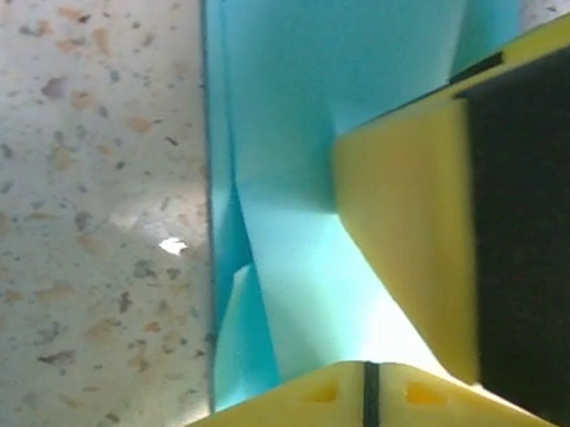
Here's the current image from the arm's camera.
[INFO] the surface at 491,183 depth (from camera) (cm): 6.1
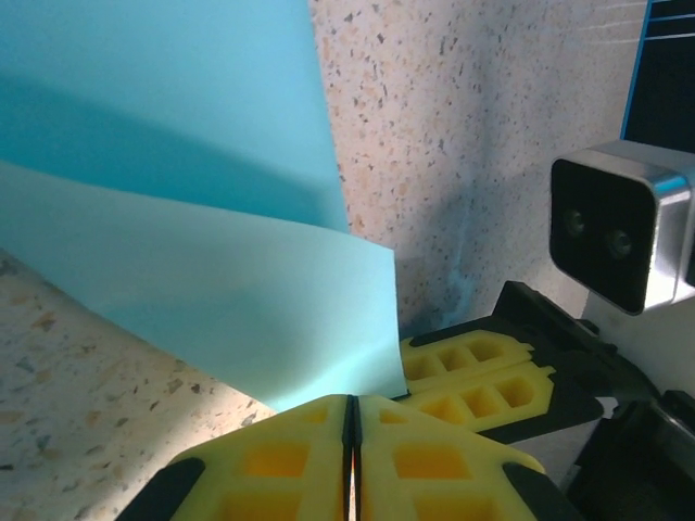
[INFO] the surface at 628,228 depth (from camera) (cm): 11.4
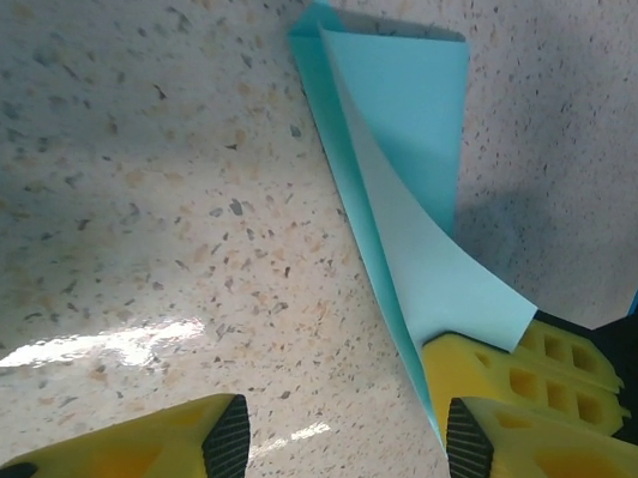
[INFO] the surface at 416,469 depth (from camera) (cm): 26.3
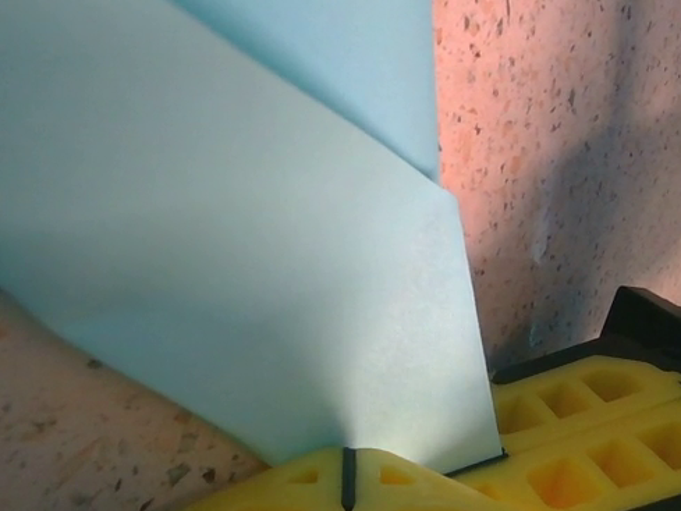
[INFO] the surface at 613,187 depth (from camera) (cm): 17.0
